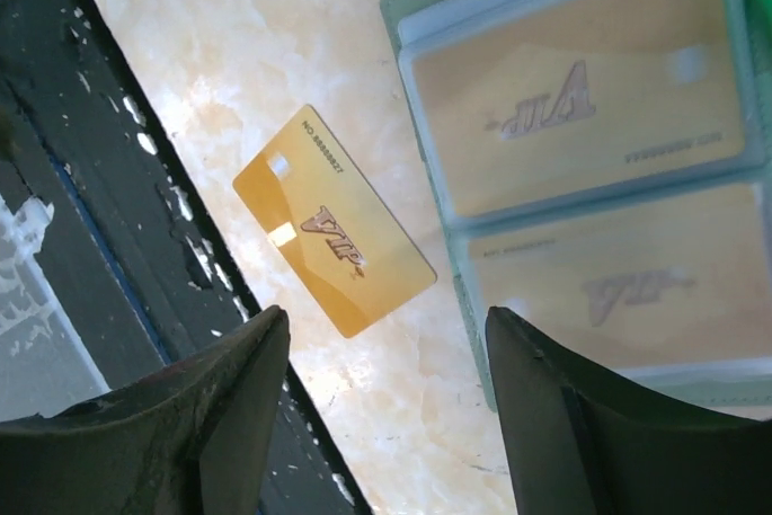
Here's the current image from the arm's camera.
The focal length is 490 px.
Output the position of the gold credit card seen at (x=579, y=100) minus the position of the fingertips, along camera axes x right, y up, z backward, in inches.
[2.3, 2.6, 0.1]
